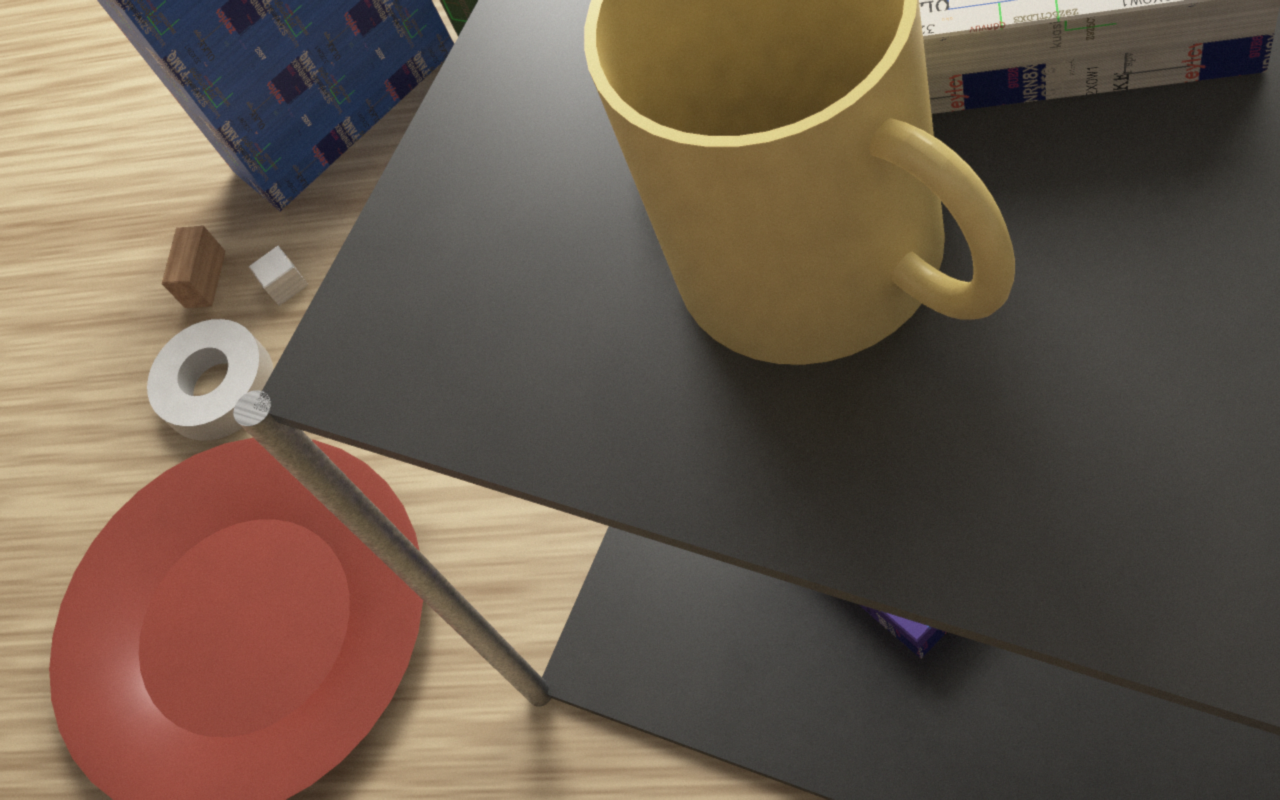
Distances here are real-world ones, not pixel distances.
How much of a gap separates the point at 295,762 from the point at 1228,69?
0.533 metres

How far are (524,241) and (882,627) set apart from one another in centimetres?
31.6

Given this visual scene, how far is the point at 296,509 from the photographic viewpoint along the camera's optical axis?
0.812 m

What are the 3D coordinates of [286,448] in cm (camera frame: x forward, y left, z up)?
(48.3, 11.5, -1.6)

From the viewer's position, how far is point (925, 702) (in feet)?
2.237

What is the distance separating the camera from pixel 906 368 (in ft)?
1.383

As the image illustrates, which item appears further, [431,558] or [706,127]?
[431,558]

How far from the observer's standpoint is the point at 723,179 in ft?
1.161

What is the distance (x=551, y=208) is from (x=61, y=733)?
46.4 cm

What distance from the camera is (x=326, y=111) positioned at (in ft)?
2.968

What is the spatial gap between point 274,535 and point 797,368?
18.13 inches

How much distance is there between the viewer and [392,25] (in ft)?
2.963

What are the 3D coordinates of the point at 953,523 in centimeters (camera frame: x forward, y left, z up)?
(39.7, -8.4, -3.3)

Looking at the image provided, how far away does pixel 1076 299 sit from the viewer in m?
0.419

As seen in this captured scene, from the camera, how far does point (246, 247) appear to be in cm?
91.8

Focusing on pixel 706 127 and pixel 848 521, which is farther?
pixel 706 127

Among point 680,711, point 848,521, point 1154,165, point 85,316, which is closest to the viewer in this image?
point 848,521

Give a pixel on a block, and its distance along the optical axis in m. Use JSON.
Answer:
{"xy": [193, 267], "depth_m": 0.883}
